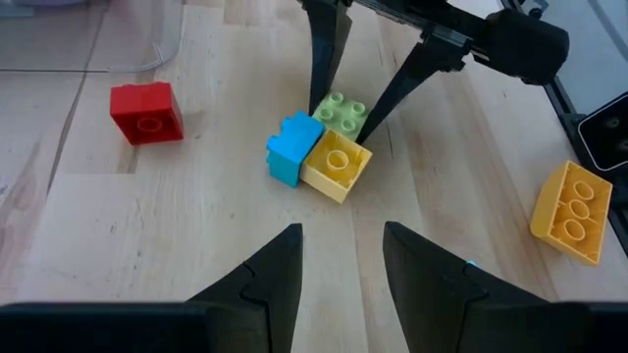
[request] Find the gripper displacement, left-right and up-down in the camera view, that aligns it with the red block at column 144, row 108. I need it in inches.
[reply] Left 4.2 inches, then up 1.3 inches.
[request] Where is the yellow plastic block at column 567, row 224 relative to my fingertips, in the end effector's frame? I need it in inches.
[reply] Right 5.7 inches, then down 1.4 inches, then forward 3.0 inches.
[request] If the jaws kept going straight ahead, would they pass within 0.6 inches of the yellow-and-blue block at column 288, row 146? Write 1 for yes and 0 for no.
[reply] 0
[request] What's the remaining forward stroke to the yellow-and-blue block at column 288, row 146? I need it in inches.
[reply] 3.0 inches.
